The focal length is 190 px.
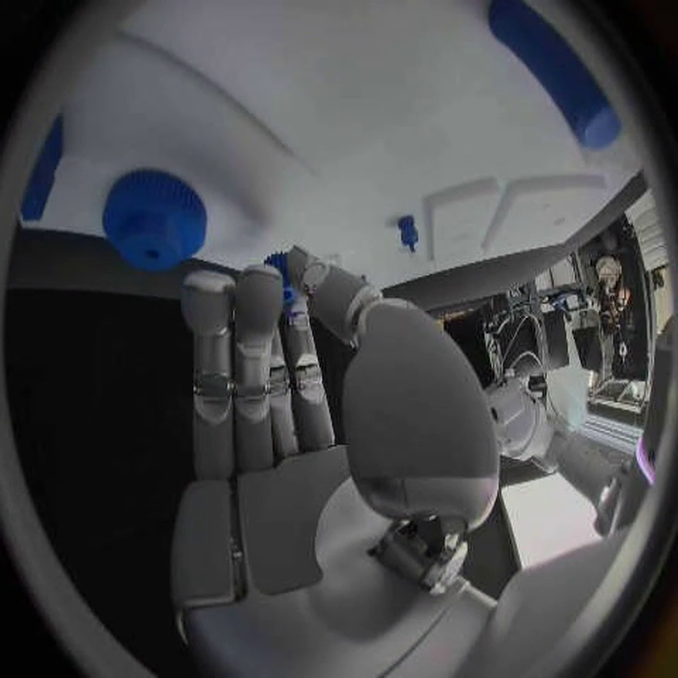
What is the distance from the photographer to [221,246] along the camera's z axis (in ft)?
0.388

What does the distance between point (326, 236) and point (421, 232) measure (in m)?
0.081

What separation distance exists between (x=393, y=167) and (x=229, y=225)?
3.91 inches

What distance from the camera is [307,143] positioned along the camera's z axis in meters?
0.063

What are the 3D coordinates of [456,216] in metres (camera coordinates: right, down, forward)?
(0.090, -0.071, 0.111)

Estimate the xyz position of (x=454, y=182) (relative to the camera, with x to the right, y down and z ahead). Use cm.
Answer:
(7.4, -7.7, 8.8)

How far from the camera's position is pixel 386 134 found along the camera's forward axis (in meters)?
0.061

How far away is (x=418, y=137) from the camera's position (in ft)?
0.201

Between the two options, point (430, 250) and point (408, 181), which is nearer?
point (408, 181)

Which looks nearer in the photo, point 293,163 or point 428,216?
point 293,163

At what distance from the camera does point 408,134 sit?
0.061m

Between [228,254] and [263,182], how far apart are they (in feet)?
0.233

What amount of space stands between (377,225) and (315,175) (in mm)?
66

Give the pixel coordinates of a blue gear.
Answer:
[151,215]

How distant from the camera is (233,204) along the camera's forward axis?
0.283 ft

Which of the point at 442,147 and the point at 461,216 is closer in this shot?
the point at 442,147

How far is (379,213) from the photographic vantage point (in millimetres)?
119

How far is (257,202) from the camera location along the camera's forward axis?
91 millimetres
